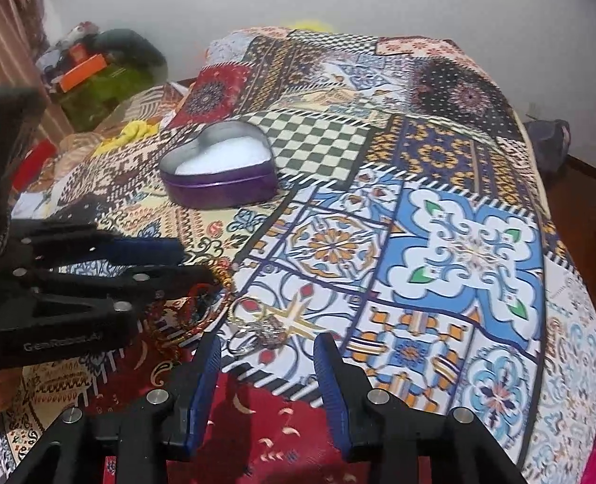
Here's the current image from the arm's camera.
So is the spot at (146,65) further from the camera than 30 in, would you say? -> yes
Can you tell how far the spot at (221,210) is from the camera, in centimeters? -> 22.8 cm
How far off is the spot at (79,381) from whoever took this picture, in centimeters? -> 12.9 cm
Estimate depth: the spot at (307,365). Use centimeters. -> 13.1 cm
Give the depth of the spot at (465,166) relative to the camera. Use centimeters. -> 25.2 cm
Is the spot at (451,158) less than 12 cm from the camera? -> no
